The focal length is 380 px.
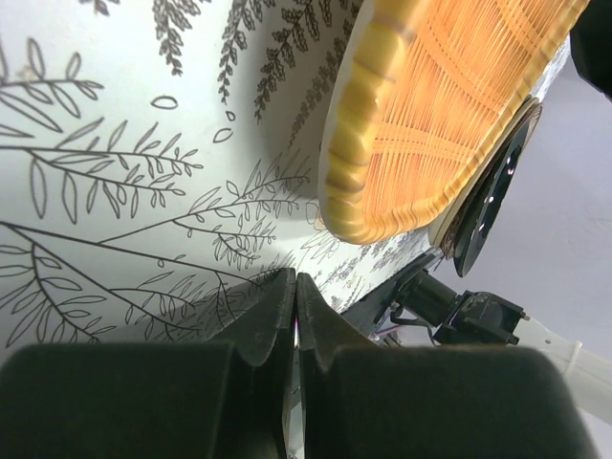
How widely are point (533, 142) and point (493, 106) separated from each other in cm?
61.1

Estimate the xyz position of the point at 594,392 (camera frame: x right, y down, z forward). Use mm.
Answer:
(329, 177, 413)

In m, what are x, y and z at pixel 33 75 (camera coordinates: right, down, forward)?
(-0.033, -0.020, 0.046)

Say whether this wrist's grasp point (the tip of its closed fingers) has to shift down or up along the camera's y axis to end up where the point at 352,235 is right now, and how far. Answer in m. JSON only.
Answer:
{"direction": "up", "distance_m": 0.017}

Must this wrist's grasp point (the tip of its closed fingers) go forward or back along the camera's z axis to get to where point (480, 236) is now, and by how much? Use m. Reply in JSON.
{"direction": "forward", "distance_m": 0.212}

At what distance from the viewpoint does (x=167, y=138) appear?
0.068 m

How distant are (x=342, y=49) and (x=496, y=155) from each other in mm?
219

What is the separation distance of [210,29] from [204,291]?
0.230 feet

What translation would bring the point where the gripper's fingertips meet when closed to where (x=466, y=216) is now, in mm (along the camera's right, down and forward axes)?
(131, -31, 138)

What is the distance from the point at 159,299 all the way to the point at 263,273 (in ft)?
0.153

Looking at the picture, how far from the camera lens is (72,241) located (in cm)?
6.4

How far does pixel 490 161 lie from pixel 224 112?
0.250 meters

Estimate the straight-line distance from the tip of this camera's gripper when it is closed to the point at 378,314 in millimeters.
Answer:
355

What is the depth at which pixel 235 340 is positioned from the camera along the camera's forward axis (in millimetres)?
78

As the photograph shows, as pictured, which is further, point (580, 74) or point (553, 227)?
point (553, 227)

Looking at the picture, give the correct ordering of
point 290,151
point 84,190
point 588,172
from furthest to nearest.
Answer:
point 588,172 > point 290,151 > point 84,190

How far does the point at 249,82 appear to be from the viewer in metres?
0.076

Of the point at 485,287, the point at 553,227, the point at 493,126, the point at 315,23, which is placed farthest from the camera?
the point at 485,287

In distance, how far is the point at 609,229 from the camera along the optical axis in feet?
2.130

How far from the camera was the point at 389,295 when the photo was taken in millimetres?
468

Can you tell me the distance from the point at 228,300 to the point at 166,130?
7.0 centimetres

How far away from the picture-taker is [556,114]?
65.3cm

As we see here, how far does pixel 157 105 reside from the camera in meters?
0.062

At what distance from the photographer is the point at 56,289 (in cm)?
6.8

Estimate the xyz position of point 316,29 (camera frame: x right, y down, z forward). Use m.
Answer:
(0.004, -0.045, 0.083)

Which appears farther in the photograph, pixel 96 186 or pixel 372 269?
pixel 372 269

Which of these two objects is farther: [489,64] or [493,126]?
[493,126]
